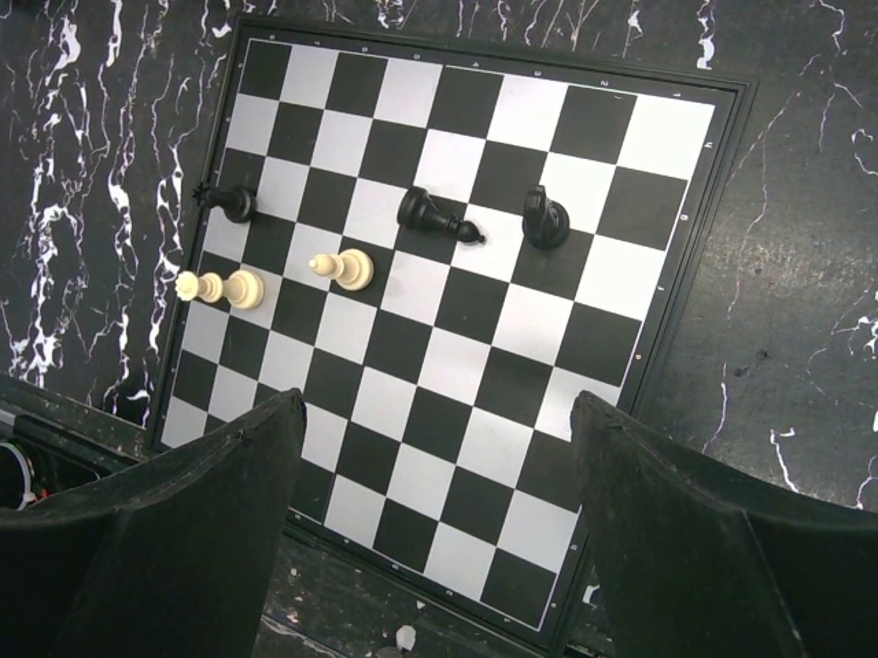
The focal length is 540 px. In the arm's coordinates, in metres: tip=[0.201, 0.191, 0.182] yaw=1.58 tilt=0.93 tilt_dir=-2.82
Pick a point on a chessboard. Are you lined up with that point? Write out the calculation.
Chessboard: pixel (441, 376)
Where the gripper would land if it went straight down: (542, 373)
Error right in the picture ≈ -0.058 m
Error up in the picture ≈ -0.003 m
Picture right, in the arm's axes = (cos(yaw), sin(yaw)) = (cos(1.58), sin(1.58)) = (-0.009, 1.000)
Picture up, in the arm's axes = (-sin(yaw), cos(yaw)) = (-1.000, -0.009)
Move = error right · picture right + error up · picture up = -0.058 · (-0.009, 1.000) + (-0.003) · (-1.000, -0.009) = (0.004, -0.058) m
Target = tip + move = (0.201, 0.191) + (0.004, -0.058) = (0.205, 0.133) m
Distance to move = √(0.004² + (-0.058)²) = 0.058 m
Lined up (within 0.02 m)? 0.058 ≥ 0.02, so no
